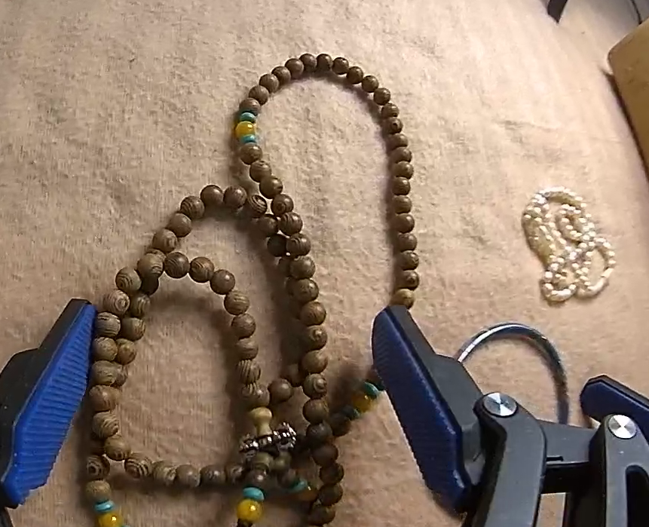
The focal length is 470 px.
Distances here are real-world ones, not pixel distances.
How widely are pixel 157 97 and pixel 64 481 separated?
11.6 cm

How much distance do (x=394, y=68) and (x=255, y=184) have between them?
0.083 m

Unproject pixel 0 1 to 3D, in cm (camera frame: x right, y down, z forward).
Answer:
(-11.3, -9.1, 11.6)

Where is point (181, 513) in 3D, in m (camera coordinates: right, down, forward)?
(-0.033, 0.066, 0.104)

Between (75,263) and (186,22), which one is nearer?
(75,263)

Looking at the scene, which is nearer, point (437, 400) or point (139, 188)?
point (437, 400)

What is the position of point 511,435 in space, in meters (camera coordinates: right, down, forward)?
(0.035, 0.032, 0.076)

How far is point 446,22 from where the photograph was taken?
201mm

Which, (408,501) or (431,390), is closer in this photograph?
(431,390)

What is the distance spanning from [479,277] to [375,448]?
0.069 metres

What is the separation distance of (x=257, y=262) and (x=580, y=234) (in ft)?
0.498

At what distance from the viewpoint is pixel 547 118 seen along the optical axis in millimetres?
210

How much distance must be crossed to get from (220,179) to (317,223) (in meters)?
0.032

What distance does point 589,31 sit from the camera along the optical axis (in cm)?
28.2

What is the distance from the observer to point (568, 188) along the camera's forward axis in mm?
200

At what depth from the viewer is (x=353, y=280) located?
141mm

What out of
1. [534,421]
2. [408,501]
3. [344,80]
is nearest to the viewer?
[534,421]

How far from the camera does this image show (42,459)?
0.070 meters

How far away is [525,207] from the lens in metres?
0.183

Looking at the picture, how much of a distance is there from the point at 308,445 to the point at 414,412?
3.8 cm

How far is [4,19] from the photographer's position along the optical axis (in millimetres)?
115

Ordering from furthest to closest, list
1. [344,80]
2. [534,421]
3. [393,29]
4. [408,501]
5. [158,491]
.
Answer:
[393,29] → [344,80] → [408,501] → [158,491] → [534,421]

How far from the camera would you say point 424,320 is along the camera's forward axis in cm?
14.7
